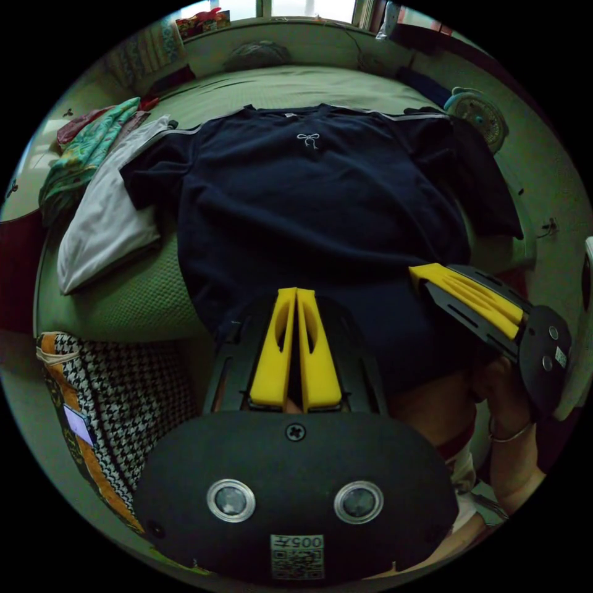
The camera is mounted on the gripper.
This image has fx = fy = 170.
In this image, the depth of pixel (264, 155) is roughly 19.4 centimetres.
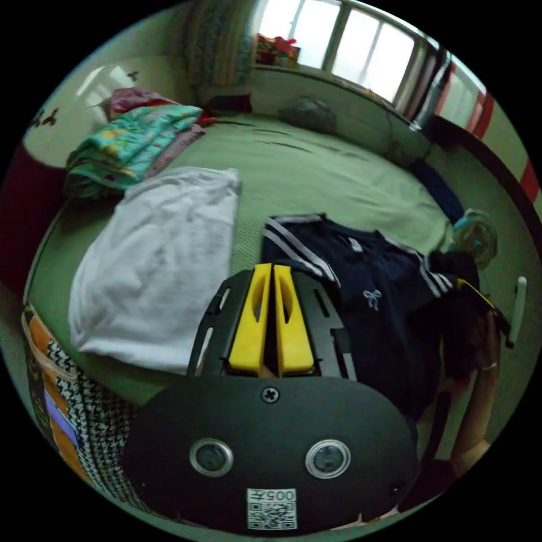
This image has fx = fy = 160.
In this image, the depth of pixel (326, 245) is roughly 27.1 centimetres.
